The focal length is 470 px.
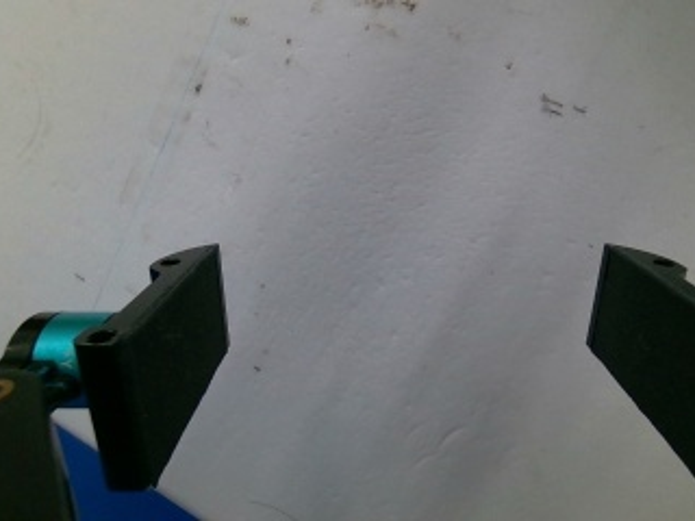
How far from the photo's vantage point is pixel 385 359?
0.17 meters

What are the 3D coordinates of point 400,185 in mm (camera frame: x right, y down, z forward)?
(20, -28, 175)

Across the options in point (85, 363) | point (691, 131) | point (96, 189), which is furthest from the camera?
point (96, 189)

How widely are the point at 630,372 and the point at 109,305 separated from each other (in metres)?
0.19

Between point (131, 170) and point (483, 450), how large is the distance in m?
0.18

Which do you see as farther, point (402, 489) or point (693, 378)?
point (402, 489)

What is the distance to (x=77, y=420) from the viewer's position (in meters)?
0.20

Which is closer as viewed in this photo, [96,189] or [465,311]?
[465,311]

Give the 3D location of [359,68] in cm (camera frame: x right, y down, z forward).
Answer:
(0.5, -7.4, 18.0)

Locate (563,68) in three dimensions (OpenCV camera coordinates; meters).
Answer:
(0.077, -0.068, 0.164)

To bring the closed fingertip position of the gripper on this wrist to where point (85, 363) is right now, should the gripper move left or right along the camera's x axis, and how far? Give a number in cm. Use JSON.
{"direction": "left", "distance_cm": 5.1}

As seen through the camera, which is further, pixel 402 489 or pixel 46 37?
pixel 46 37

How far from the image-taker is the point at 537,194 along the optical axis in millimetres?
164

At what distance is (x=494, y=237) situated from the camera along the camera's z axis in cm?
16.7

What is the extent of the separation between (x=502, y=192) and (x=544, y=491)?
0.11 m

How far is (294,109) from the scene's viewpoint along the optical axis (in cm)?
18.6

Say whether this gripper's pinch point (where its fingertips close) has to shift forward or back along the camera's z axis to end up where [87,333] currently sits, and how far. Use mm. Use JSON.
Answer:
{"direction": "back", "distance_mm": 43}

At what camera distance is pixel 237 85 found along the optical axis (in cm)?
19.2

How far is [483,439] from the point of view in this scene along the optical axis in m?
0.17

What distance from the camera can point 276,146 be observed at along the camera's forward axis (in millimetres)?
187

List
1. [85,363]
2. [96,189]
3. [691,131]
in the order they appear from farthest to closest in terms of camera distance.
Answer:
[96,189]
[691,131]
[85,363]

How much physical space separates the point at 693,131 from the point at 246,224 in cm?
16.4

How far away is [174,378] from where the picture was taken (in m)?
0.08

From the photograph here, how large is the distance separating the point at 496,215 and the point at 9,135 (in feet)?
0.70

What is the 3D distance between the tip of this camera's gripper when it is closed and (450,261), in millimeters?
62

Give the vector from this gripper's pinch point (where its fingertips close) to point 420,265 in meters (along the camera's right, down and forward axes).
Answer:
(0.012, -0.005, 0.059)

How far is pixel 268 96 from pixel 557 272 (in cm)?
12.8
